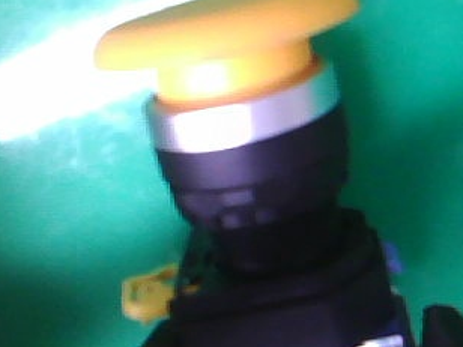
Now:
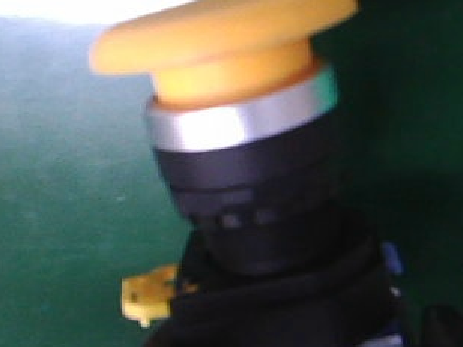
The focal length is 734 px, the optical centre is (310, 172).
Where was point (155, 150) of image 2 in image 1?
moved
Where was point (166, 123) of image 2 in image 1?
moved
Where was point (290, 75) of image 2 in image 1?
moved
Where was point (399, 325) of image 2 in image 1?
on the gripper
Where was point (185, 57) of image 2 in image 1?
moved
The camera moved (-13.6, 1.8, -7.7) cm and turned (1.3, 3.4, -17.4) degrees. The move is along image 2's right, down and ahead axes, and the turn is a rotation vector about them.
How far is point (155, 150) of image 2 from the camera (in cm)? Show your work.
Same point in image 1: it moved, so can't triangulate
Depth ≈ 9.9 cm
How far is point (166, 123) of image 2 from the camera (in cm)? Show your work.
Same point in image 1: it moved, so can't triangulate
Depth ≈ 9.4 cm
